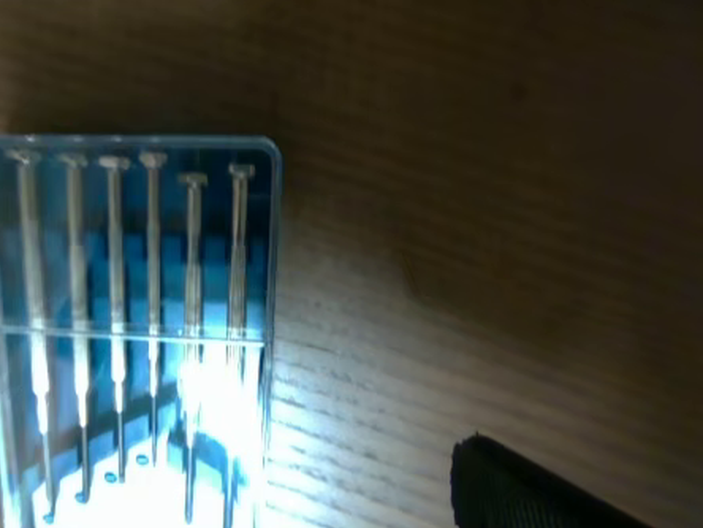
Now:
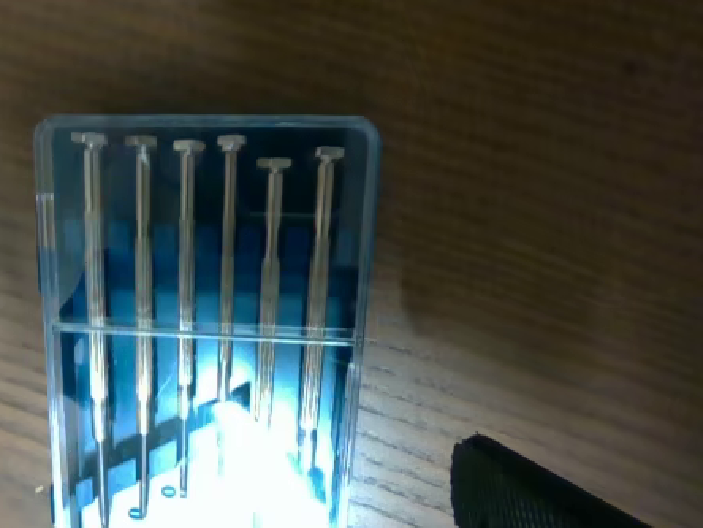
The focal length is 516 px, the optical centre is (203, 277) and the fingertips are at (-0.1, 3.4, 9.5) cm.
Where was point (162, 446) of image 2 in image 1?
[100, 435]
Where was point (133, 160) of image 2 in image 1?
[65, 176]
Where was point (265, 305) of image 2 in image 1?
[189, 306]
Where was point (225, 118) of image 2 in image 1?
[147, 137]
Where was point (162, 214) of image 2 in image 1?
[93, 225]
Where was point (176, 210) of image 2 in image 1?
[105, 221]
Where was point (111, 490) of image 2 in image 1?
[56, 476]
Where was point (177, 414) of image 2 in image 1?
[113, 407]
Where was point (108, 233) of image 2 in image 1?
[44, 242]
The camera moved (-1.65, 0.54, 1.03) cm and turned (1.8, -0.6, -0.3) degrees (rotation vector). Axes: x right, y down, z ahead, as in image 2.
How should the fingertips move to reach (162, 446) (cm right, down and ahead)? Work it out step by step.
Same point in image 1: (100, 435)
Lens distortion: small
Corrected for the turn = (100, 435) rotated by (-1.8, 0.6, 0.3) degrees = (104, 452)
Shift in x = 104 - 162 = -58 px
Pixels from centre = 104 - 203 = -99 px
Depth = (focal length * move right - pixels from centre * move ahead) / shift = (516 * (-1.65) - (-99) * 1.03) / (-58) = (-851.4 - (-101.97)) / (-58) = -749.43 / (-58) = 12.9 cm
Right of the camera = (x - centre x) * depth / focal length = (162 - 203) * 12.9 / 516 = -1.0 cm
Down from the camera = (y - centre y) * depth / focal length = (446 - 277) * 12.9 / 516 = 4.2 cm
From the fingertips = (right, down, depth) - fingertips = (-1.0, 4.2, 12.9) - (-0.1, 3.4, 9.5) = (-0.9, 0.8, 3.4) cm
If I closed now, would that point be between the fingertips? no
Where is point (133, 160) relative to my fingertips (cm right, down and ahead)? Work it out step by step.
Same point in image 1: (65, 176)
Lens distortion: small
Corrected for the turn = (65, 176) rotated by (-1.8, 0.6, 0.3) degrees = (72, 192)
Shift in x = 72 - 133 = -61 px
Pixels from centre = 72 - 203 = -131 px
Depth = (focal length * move right - pixels from centre * move ahead) / shift = (516 * (-1.65) - (-131) * 1.03) / (-61) = (-851.4 - (-134.93)) / (-61) = -716.47 / (-61) = 11.7 cm
Right of the camera = (x - centre x) * depth / focal length = (133 - 203) * 11.7 / 516 = -1.6 cm
Down from the camera = (y - centre y) * depth / focal length = (160 - 277) * 11.7 / 516 = -2.7 cm
From the fingertips = (right, down, depth) - fingertips = (-1.6, -2.7, 11.7) - (-0.1, 3.4, 9.5) = (-1.5, -6.1, 2.2) cm
If I closed now, would that point be between the fingertips? no
